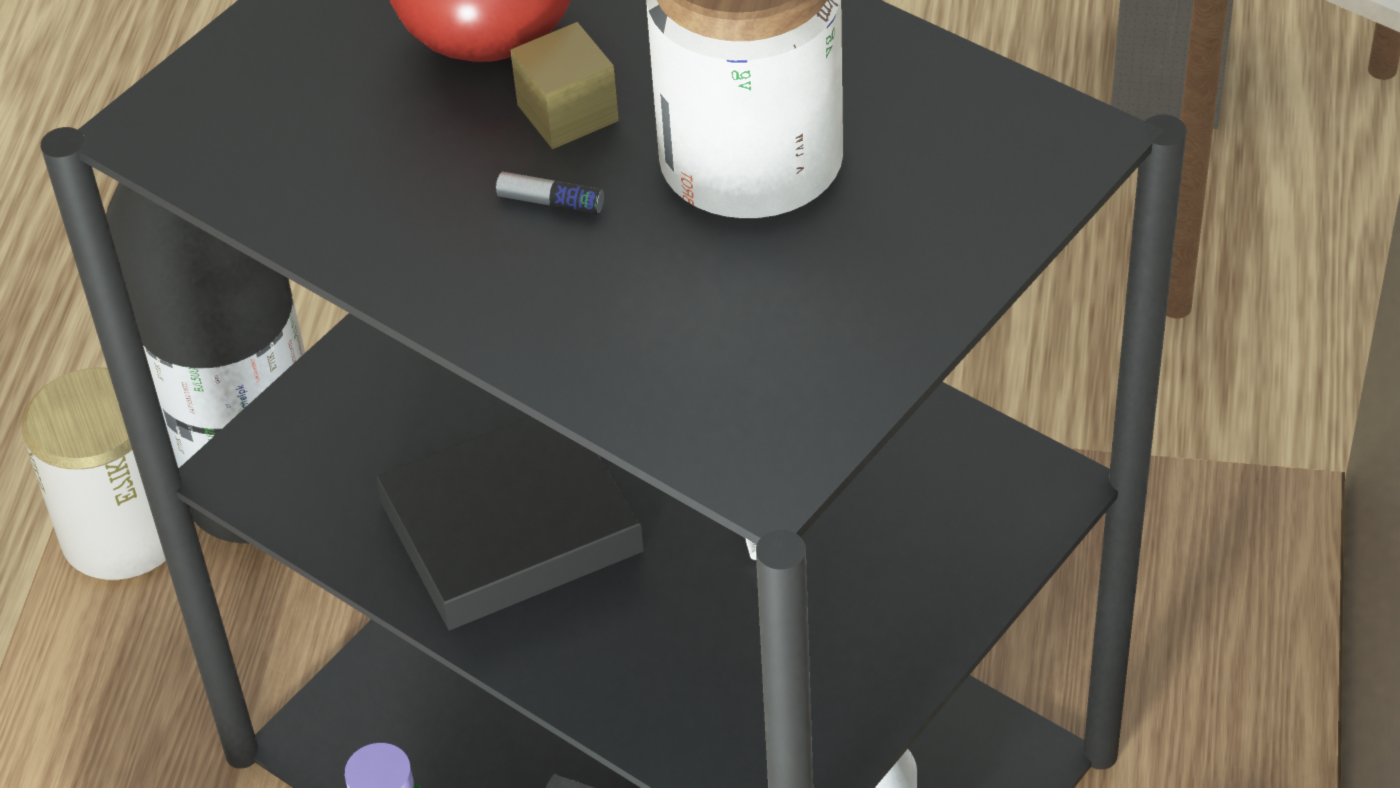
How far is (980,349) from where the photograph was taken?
2616mm

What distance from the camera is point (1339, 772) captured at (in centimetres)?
156.5

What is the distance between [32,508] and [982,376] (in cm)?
84.3

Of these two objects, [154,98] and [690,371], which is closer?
[690,371]

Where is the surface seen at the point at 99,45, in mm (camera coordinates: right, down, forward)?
(-604, -351, 2937)

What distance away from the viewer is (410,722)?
5.271 feet

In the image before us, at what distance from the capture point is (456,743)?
5.237 feet

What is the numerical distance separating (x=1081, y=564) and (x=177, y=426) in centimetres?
51.7

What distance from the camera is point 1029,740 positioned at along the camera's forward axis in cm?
158.0

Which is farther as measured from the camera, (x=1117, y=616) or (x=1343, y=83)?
(x=1343, y=83)

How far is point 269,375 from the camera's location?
160.7 centimetres

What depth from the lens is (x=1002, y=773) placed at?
156.7 cm

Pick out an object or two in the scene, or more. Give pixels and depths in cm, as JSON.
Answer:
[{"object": "block", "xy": [565, 85], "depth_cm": 121.2}, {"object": "can", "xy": [91, 477], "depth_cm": 161.2}]

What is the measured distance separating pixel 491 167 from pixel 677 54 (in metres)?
0.125

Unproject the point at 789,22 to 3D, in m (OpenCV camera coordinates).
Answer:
(0.034, -0.143, 1.123)

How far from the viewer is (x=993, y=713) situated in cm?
159.3

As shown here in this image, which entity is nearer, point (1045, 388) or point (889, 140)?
point (889, 140)

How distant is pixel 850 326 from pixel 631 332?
87 mm
